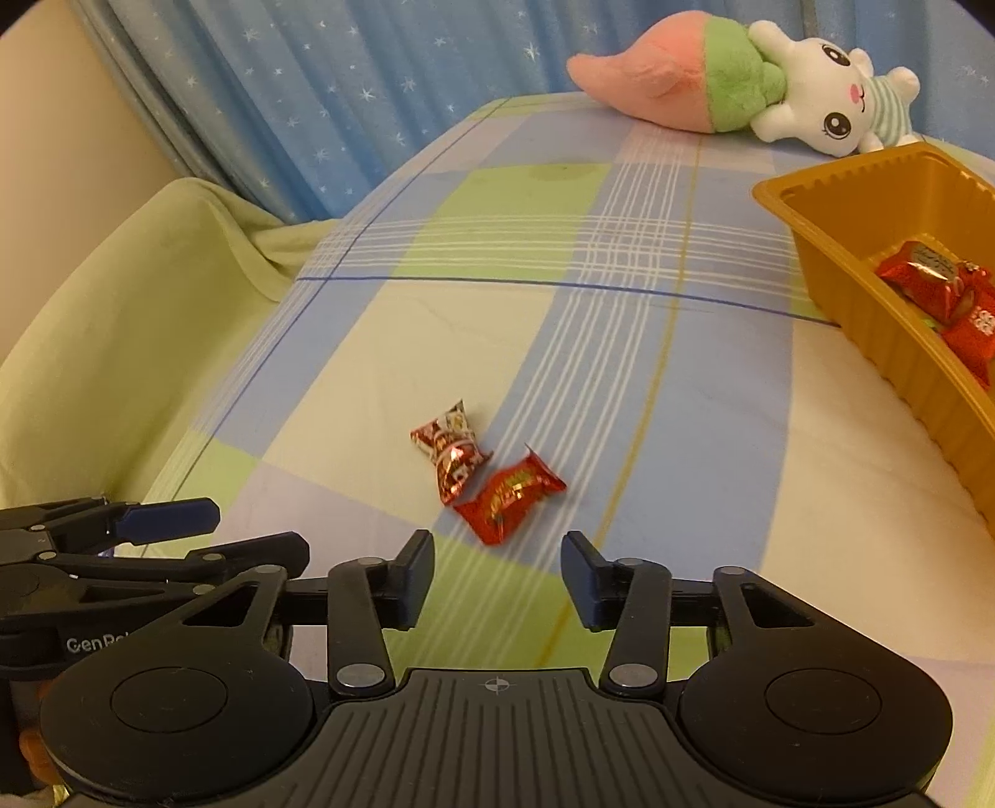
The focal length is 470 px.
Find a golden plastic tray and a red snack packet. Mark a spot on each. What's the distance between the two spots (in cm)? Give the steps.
Golden plastic tray: pixel (851, 211), depth ≈ 19.6 cm
Red snack packet: pixel (513, 489), depth ≈ 19.7 cm
Offset in the image plane ≈ 26.0 cm
Depth offset = 19.7 − 19.6 = 0.1 cm
Straight-line distance = √(offset in the image plane² + depth offset²) = √(26.0² + 0.1²) = 26.0 cm
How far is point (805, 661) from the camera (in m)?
0.05
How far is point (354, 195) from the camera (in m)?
0.99
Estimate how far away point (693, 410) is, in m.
0.21
